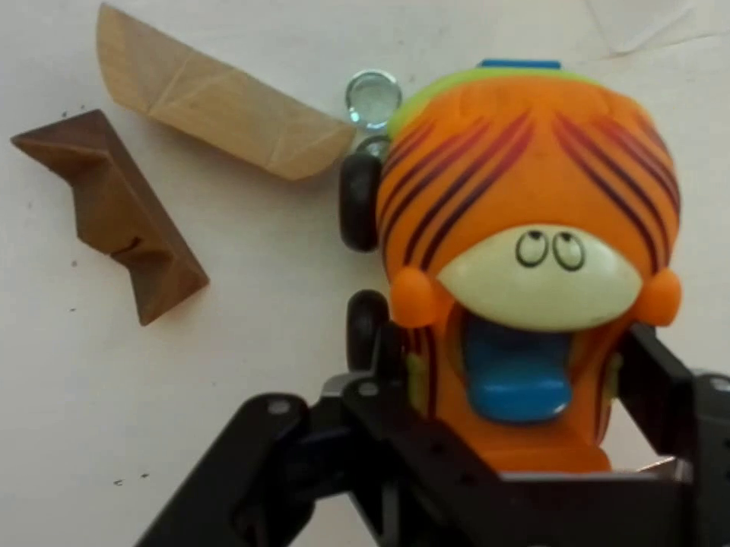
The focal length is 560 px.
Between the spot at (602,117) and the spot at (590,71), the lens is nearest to the spot at (602,117).
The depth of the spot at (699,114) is 0.209 m.
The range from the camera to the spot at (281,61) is 0.184 m.
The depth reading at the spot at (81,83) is 0.178 m.
